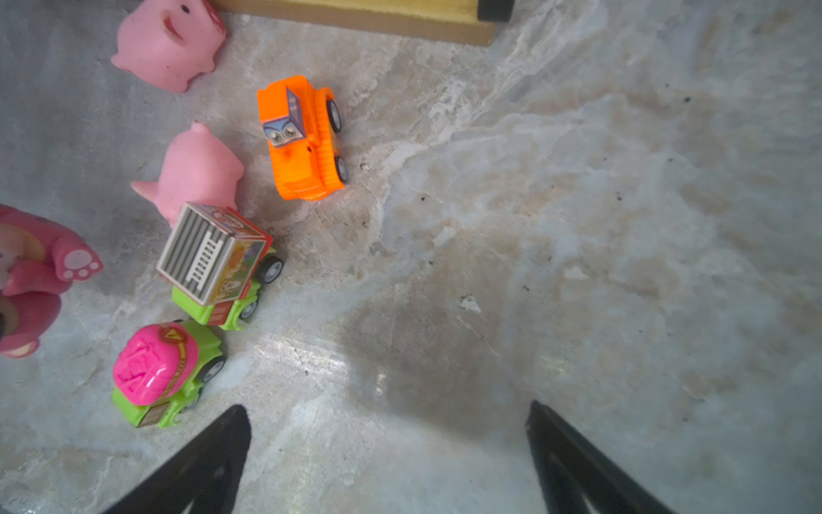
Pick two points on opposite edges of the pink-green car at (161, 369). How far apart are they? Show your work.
Physical size: about 4.3 cm
Endpoints: (127, 343), (198, 398)
Size in pixels = sqrt((198 - 127)^2 + (398 - 343)^2) = 90 px
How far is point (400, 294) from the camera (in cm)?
13.1
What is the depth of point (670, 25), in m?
0.109
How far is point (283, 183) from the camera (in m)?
0.125
